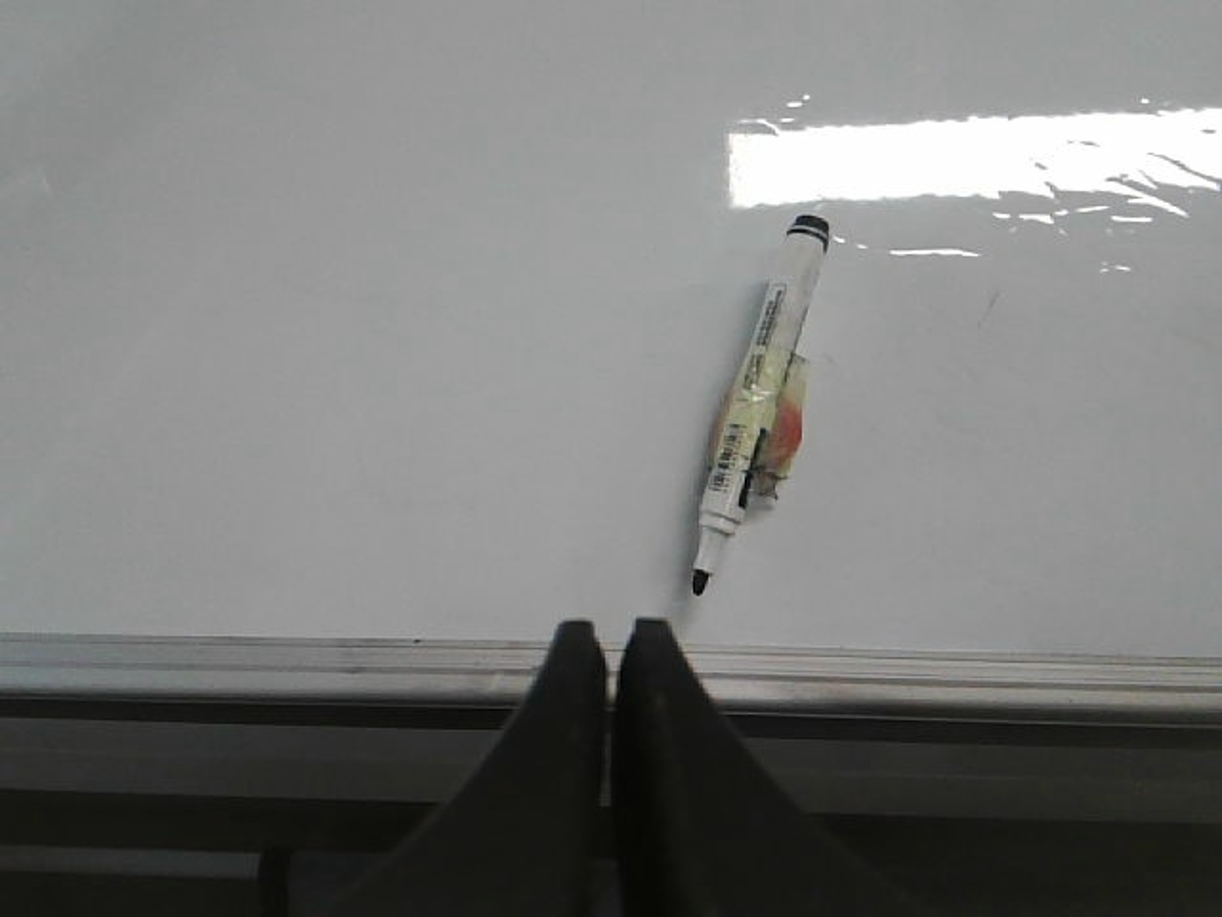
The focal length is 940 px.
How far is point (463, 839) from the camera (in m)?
0.069
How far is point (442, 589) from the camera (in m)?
0.317
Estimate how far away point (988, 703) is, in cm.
30.5
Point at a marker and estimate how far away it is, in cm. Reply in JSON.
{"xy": [757, 434], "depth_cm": 31.3}
